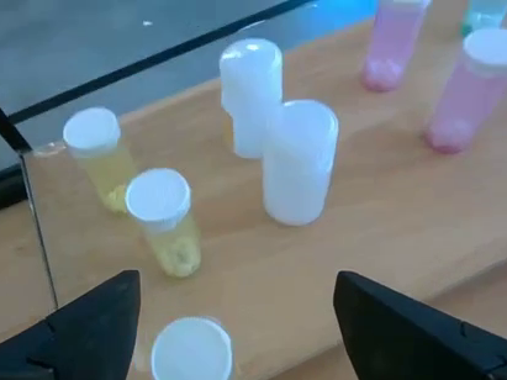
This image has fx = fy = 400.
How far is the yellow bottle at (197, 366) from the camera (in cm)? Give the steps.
True size ≈ 2.7 cm
Edges: (151, 366), (234, 366)
Apparent size = 234 − 151 = 83 px
Distance = focal length × true size ÷ apparent size = 400 × 2.7 ÷ 83 = 13.0 cm
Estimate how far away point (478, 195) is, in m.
0.21
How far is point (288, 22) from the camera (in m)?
1.75
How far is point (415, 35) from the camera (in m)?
0.23
